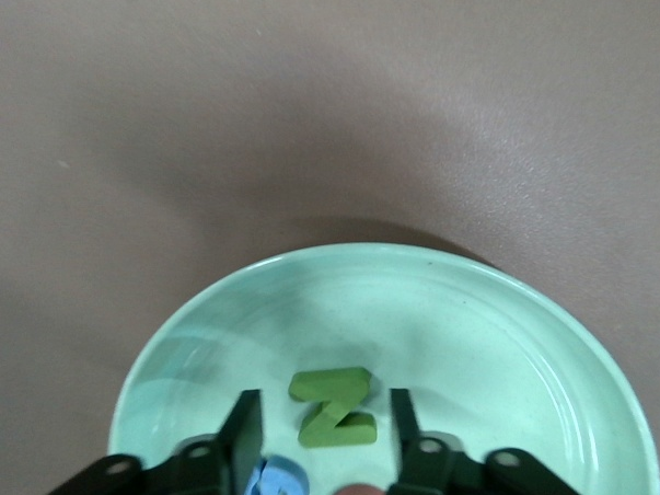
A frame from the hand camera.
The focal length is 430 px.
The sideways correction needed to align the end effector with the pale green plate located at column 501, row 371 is 6.5 centimetres to the right.
